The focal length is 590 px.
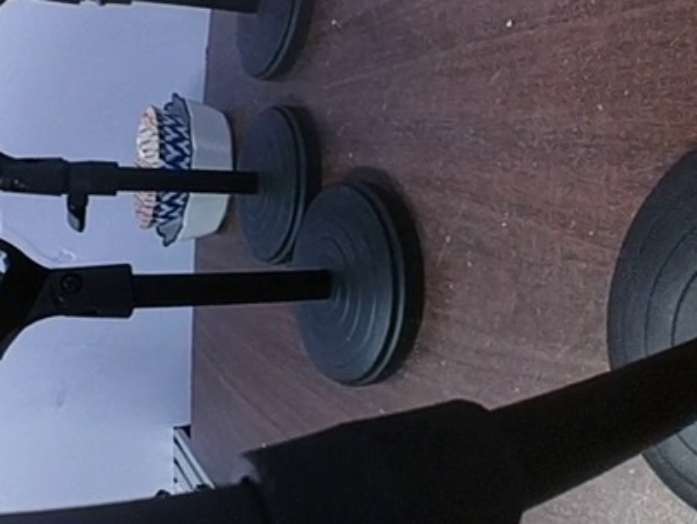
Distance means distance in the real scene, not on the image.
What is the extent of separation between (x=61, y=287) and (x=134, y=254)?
380 millimetres

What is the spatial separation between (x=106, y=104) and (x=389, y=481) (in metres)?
0.604

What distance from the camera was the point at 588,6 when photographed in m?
0.189

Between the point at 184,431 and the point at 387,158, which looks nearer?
the point at 387,158

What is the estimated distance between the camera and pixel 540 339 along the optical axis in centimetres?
21.7

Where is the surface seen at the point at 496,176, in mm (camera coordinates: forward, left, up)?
(236, -61, 35)

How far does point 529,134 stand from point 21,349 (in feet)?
1.887

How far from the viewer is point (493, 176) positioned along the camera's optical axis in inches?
9.38

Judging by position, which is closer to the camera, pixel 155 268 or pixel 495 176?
pixel 495 176

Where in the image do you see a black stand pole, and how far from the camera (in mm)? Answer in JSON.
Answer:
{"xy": [436, 476], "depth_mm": 68}

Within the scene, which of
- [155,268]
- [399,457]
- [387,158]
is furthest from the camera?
[155,268]

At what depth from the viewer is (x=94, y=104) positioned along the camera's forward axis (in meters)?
0.569

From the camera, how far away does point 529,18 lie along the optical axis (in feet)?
0.703

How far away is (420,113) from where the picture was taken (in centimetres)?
27.8

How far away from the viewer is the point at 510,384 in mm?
230

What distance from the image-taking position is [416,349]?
0.933 feet

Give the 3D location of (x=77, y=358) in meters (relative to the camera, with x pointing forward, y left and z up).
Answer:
(0.607, 0.302, -0.112)

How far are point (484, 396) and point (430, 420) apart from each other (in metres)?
0.179
